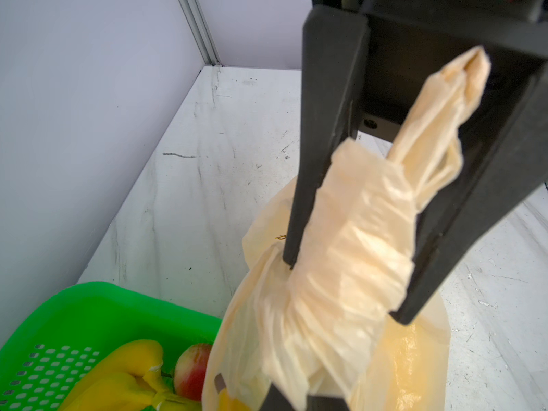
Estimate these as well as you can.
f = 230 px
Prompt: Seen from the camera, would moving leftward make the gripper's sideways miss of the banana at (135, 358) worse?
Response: no

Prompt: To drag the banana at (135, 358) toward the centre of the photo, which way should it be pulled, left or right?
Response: right

